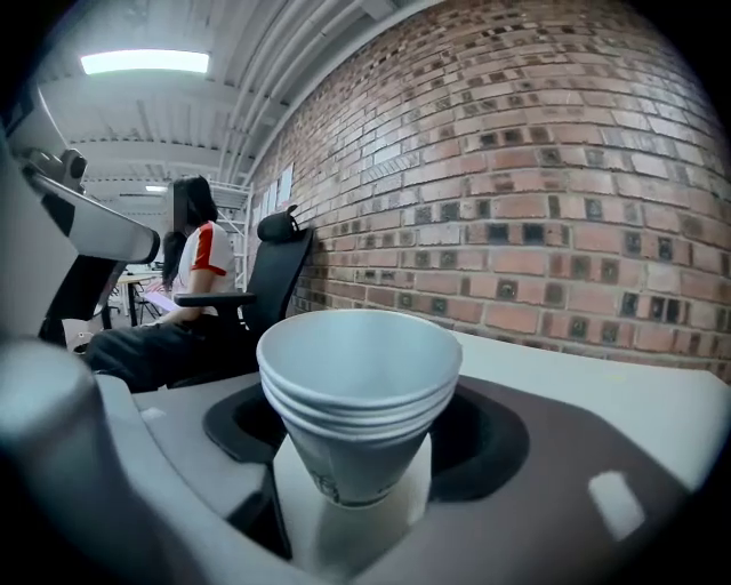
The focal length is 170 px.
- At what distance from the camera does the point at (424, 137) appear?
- Roughly 38.7 cm from the viewpoint.
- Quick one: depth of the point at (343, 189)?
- Depth: 62.7 cm.
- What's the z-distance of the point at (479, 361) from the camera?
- Around 22.7 cm.
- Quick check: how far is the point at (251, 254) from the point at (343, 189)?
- My estimate is 157.7 cm.
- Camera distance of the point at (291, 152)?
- Looks like 100.5 cm.
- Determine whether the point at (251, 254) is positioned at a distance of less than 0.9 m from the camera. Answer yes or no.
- no
